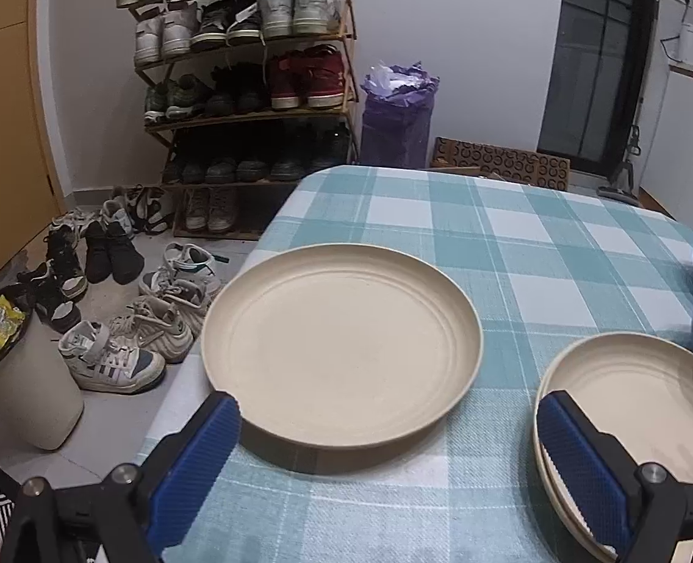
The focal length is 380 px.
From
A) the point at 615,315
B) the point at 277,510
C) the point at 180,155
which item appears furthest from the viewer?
the point at 180,155

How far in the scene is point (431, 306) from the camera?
0.296m

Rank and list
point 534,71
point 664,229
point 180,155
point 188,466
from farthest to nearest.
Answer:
point 180,155, point 534,71, point 664,229, point 188,466

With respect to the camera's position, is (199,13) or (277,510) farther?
(199,13)

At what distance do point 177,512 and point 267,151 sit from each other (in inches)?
46.00

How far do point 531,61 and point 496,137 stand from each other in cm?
30.2

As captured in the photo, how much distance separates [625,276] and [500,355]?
0.750 ft

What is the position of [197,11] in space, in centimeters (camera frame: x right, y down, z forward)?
(-46.6, -78.7, 83.0)

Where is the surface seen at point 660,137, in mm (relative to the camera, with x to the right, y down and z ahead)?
(1671, -806, 1380)

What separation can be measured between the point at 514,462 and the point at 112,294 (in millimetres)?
1172

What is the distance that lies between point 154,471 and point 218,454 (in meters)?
0.026

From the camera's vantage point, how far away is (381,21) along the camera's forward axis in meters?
0.956

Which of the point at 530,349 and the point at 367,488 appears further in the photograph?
the point at 530,349

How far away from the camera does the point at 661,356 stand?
217 millimetres

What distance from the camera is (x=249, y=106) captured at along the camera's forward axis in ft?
3.124

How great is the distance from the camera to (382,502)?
0.178 metres

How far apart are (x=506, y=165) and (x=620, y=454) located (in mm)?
1232

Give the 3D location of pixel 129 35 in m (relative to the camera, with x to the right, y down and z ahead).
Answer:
(-0.911, -0.979, 1.081)

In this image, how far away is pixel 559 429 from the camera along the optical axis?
0.291 ft

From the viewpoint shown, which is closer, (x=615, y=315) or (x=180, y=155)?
(x=615, y=315)

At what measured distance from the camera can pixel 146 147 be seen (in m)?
1.381

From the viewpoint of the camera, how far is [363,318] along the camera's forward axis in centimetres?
29.0

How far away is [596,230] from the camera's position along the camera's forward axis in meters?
0.429
